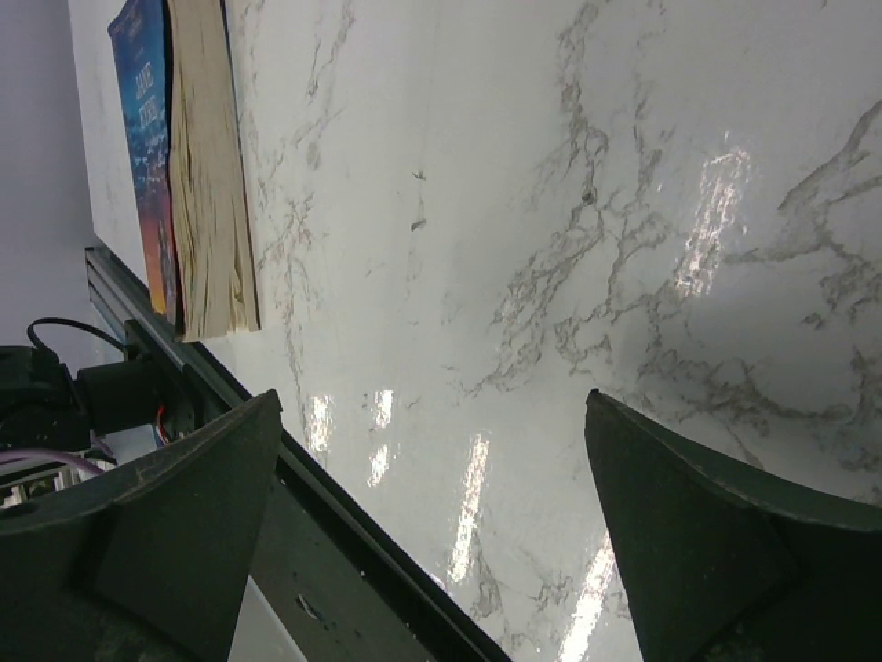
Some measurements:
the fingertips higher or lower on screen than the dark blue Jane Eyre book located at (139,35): lower
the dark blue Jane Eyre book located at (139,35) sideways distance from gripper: left by 179 mm
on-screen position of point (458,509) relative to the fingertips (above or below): below
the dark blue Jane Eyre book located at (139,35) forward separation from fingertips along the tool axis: 270 mm
